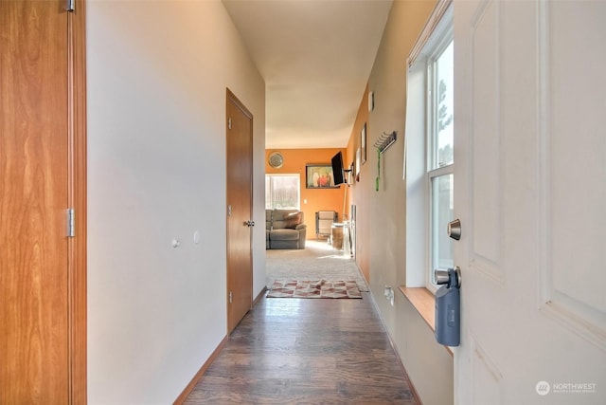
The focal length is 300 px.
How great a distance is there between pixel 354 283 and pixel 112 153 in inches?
142

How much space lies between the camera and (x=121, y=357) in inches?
46.2

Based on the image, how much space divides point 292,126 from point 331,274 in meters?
3.18

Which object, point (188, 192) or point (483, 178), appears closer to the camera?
point (483, 178)

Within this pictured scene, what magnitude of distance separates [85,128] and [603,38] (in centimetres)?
126

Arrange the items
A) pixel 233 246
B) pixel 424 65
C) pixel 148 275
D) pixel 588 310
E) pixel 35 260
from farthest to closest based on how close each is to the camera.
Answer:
pixel 233 246 > pixel 424 65 > pixel 148 275 > pixel 35 260 > pixel 588 310

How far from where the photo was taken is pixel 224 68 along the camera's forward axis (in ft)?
7.87

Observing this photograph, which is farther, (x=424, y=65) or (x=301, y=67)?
(x=301, y=67)

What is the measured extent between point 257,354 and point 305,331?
0.53 m

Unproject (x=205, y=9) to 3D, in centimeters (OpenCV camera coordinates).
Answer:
(-65, -130, 200)

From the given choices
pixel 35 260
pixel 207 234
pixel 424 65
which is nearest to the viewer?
pixel 35 260

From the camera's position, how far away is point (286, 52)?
3082 millimetres

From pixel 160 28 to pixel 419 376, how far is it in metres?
2.24

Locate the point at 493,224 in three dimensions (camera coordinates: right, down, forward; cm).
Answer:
(39, 4, 61)

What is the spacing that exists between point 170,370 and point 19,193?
1132 millimetres

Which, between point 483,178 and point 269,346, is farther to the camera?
point 269,346

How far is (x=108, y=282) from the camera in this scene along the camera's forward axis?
3.61ft

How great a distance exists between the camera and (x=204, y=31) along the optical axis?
1999mm

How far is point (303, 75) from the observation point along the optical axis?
3.65m

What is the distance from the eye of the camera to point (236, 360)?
2105mm

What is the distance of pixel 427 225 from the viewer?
173 cm

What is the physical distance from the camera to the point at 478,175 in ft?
2.26

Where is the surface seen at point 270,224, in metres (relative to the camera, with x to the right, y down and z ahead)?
(-0.85, 0.56, 7.73)
